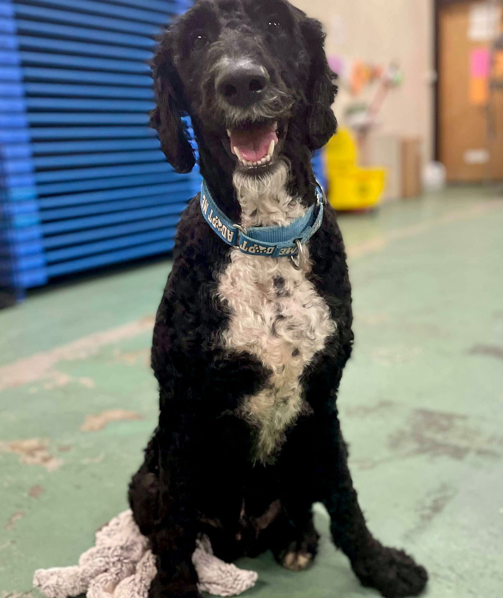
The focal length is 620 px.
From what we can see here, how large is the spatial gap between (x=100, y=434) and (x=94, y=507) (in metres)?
0.36

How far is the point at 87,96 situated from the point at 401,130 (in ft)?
17.6

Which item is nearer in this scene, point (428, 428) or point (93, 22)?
point (428, 428)

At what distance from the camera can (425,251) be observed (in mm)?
4157

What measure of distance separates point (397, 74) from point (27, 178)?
18.9 ft

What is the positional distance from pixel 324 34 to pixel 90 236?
9.34ft

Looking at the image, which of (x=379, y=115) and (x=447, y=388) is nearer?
(x=447, y=388)

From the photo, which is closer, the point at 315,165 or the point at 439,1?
the point at 315,165

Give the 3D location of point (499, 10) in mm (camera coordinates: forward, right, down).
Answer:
(8123, 3214, -3739)

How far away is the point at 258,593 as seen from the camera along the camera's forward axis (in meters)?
1.11

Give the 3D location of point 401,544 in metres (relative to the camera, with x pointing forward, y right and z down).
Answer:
(1.23, 0.30, 0.50)

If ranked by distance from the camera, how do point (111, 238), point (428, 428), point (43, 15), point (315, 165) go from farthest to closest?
point (315, 165)
point (111, 238)
point (43, 15)
point (428, 428)

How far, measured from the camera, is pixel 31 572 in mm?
1171

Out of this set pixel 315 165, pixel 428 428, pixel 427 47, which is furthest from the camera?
pixel 427 47

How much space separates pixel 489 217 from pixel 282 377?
16.6ft

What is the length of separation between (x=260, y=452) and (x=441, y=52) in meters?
9.10

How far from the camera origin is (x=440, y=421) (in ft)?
5.68

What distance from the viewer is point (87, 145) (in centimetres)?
355

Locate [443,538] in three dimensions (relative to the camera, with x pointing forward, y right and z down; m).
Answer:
(1.24, 0.39, 0.49)

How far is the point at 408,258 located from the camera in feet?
13.0

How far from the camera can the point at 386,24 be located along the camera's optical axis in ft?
24.9

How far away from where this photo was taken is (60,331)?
8.84 ft

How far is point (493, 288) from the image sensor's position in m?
3.13
